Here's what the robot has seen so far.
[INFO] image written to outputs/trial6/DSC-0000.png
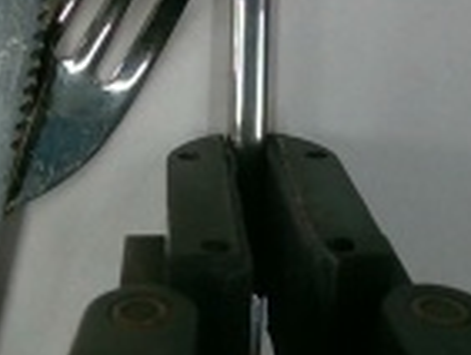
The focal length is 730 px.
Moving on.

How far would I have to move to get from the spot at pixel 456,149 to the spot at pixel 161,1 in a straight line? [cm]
4.8 centimeters
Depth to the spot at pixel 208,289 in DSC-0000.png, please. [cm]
7.3 centimeters
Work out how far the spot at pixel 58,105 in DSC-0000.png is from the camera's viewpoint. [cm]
10.3 centimeters
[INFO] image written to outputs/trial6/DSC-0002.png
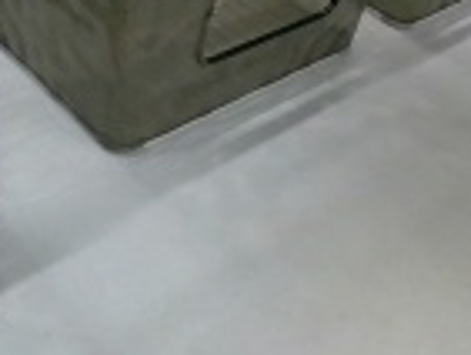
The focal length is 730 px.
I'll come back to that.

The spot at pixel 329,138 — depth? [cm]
31.1 centimeters
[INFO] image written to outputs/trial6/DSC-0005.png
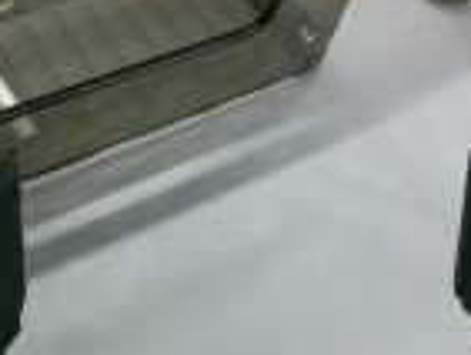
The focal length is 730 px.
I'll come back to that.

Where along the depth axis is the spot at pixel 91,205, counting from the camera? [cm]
18.6 centimeters
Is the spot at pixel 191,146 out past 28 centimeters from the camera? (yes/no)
No
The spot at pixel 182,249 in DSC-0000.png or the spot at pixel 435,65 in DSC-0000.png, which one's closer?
The spot at pixel 182,249 in DSC-0000.png
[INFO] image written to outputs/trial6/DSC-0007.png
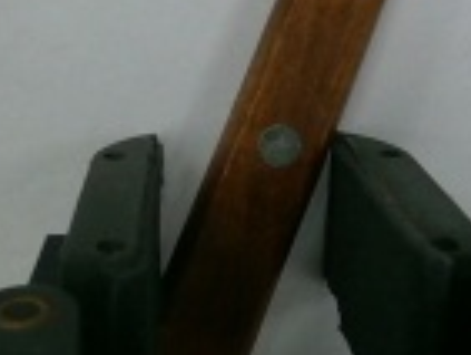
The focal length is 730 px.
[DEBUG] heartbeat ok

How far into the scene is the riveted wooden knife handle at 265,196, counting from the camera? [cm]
9.3 centimeters
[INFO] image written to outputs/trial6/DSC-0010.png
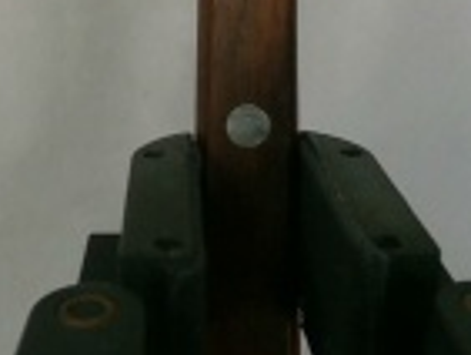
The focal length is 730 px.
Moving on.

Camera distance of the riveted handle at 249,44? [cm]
8.7 centimeters
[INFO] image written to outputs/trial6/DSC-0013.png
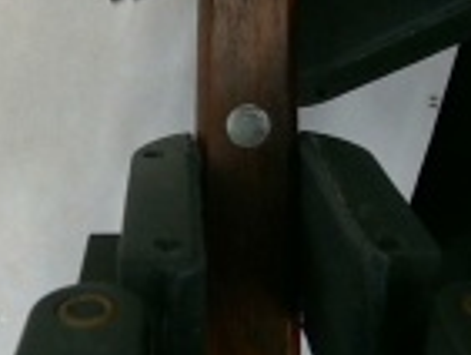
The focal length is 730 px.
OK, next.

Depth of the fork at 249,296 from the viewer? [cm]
8.9 centimeters
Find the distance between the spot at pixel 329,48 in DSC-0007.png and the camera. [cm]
9.6 centimeters
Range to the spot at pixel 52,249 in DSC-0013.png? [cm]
14.7 centimeters
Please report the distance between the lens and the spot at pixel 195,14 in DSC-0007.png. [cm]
10.8 centimeters
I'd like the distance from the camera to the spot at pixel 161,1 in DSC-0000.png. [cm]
10.1 centimeters
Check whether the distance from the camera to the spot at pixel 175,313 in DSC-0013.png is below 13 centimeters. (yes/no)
Yes
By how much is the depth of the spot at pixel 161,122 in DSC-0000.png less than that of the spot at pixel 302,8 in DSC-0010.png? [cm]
3.5 centimeters
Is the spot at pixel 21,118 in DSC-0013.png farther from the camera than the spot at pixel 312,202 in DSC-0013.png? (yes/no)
Yes
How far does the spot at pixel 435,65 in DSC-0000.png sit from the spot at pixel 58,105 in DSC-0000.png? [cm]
5.5 centimeters
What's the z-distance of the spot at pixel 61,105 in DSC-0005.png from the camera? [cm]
16.3 centimeters
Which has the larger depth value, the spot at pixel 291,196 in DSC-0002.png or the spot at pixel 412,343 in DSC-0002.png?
The spot at pixel 291,196 in DSC-0002.png
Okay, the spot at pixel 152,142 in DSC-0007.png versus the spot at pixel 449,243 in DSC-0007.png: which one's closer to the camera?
The spot at pixel 449,243 in DSC-0007.png
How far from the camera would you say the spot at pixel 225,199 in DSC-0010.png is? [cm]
9.0 centimeters
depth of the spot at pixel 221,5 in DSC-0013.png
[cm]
8.9 centimeters
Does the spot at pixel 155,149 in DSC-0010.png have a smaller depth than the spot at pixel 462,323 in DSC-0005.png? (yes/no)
Yes
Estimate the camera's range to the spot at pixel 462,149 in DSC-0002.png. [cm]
32.3 centimeters
